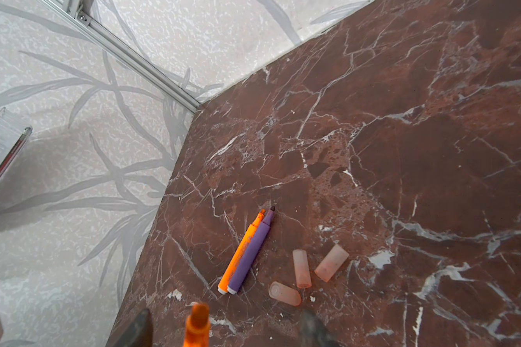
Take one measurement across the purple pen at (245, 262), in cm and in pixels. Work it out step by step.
Actual size ≈ 12.2 cm
Edge pixels: (230, 292), (274, 207)
Apparent size = √((274 - 230)² + (292 - 207)²) = 96 px
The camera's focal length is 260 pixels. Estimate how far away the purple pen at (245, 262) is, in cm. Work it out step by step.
Distance = focal length · actual size / apparent size = 260 · 12.2 / 96 = 33.0 cm
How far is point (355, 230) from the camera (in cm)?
27.3
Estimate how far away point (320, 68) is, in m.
0.43
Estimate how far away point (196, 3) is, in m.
0.56
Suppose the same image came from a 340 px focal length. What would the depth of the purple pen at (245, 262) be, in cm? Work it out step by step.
Distance = focal length · actual size / apparent size = 340 · 12.2 / 96 = 43.2 cm
